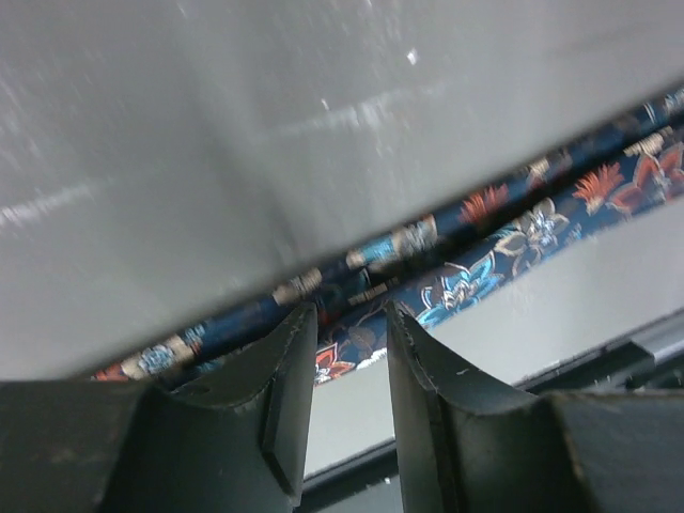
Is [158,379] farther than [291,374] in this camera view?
Yes

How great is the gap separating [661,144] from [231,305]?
0.582 ft

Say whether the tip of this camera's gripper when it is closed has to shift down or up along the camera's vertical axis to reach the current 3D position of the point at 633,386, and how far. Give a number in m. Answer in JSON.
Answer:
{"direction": "down", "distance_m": 0.072}

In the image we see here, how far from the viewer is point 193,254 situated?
0.136 meters

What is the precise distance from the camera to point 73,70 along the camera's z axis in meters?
0.100

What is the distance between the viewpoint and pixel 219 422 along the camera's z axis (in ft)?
0.148

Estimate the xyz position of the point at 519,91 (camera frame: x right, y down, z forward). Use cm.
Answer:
(6.0, -5.8, 14.4)

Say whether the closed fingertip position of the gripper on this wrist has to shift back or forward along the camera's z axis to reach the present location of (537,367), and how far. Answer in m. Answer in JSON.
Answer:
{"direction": "forward", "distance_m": 0.100}

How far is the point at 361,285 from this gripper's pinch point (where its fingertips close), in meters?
0.014

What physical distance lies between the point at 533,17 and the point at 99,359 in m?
0.185

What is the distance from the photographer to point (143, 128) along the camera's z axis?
4.41 inches

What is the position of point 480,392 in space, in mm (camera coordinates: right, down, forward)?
(23, 23, 71)

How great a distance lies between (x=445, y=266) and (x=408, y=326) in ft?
0.161

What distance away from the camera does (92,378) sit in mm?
147

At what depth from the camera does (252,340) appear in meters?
0.155

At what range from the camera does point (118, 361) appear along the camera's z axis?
0.482ft

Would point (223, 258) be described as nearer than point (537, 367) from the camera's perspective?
Yes

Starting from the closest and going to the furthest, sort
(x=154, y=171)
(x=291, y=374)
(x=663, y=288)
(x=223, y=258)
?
(x=291, y=374) → (x=154, y=171) → (x=223, y=258) → (x=663, y=288)

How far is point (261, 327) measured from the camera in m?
0.153

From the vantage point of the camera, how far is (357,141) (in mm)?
134

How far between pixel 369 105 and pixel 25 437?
0.119 meters

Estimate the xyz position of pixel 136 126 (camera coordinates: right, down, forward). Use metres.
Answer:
(-0.057, -0.035, 0.111)

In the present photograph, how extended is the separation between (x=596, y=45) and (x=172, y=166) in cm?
14.8

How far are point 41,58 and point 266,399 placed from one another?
96 mm

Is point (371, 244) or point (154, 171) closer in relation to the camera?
point (154, 171)

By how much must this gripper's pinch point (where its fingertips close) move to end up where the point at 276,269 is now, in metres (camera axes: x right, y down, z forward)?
(-0.027, -0.015, 0.001)

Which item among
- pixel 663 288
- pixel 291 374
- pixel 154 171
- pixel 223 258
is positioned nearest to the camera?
pixel 291 374
